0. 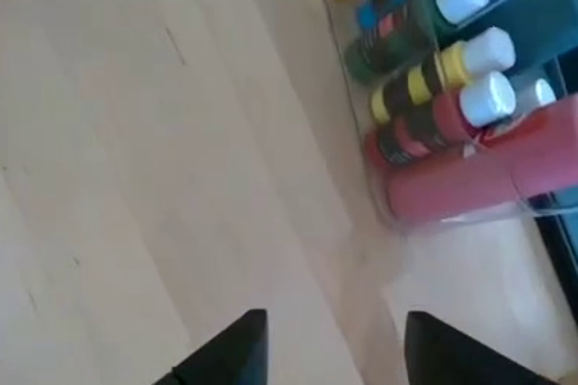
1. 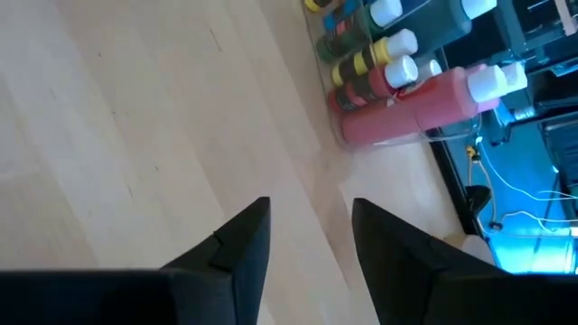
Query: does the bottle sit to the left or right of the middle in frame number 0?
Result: right
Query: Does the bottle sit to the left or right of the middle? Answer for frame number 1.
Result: right
